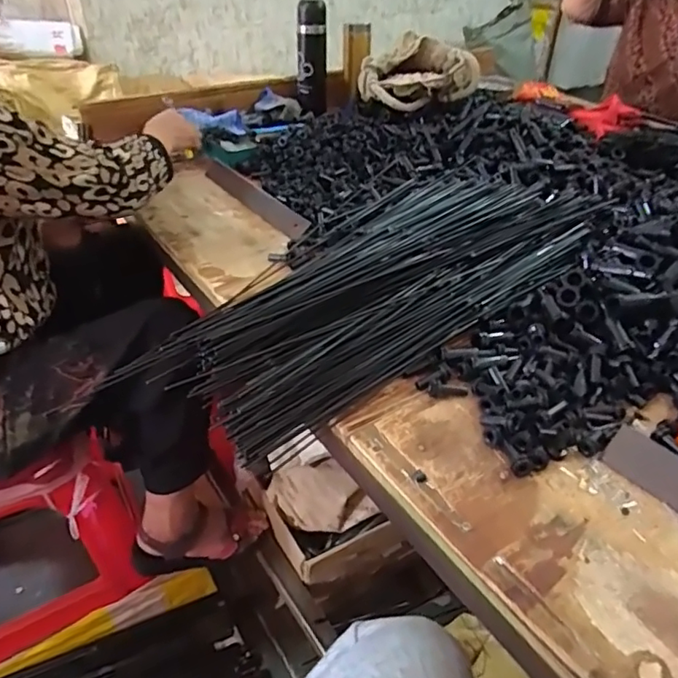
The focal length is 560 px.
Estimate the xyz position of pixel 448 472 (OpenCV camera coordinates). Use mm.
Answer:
(96, 116, 486)

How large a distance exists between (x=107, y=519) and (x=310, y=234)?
23.25 inches

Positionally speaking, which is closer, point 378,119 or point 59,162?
point 59,162

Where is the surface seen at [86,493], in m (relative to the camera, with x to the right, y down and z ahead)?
(-0.412, 0.253, 0.907)

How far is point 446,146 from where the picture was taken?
3.347ft

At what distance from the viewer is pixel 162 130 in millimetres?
968

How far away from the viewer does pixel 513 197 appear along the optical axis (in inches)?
31.51

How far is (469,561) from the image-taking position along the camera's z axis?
1.381ft

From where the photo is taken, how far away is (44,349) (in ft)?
2.46

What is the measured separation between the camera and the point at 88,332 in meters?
0.78

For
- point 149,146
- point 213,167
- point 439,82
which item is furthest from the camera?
point 439,82

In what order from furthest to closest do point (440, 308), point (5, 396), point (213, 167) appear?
point (213, 167) > point (5, 396) > point (440, 308)

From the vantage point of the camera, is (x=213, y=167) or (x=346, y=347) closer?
(x=346, y=347)

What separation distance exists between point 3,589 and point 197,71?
2.23m

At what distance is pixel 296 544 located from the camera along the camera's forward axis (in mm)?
1024

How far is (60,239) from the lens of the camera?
0.85 meters

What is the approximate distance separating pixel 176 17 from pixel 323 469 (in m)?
1.97

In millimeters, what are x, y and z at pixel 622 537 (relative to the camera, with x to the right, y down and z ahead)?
(223, 157, 438)

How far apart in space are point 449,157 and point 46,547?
1148 mm

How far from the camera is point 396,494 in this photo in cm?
47.4

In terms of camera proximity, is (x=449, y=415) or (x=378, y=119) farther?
(x=378, y=119)

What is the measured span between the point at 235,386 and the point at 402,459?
17.7 centimetres

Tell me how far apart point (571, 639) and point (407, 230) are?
0.50 m
